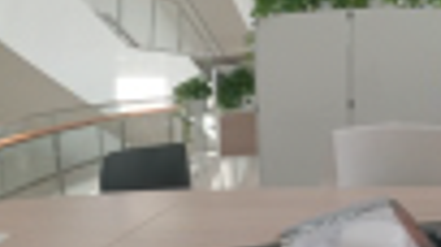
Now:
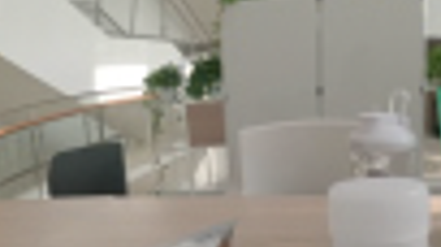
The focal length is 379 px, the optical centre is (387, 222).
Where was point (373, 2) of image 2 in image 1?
[401, 19]
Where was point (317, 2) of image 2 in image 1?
[348, 19]
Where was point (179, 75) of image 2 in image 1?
[209, 87]
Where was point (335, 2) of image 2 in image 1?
[365, 19]
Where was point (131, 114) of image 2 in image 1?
[149, 127]
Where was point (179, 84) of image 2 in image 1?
[209, 95]
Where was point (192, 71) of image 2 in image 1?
[219, 83]
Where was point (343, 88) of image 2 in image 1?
[373, 102]
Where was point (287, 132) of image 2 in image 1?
[379, 134]
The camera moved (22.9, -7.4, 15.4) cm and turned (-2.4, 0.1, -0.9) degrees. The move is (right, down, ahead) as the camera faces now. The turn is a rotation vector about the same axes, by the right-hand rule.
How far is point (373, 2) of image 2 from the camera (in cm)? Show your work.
In image 1: (401, 19)
Lens distortion: too large to triangulate
Depth by eye ≈ 245.6 cm
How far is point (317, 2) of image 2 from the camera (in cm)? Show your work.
In image 1: (348, 19)
Lens distortion: too large to triangulate
Depth by eye ≈ 245.4 cm
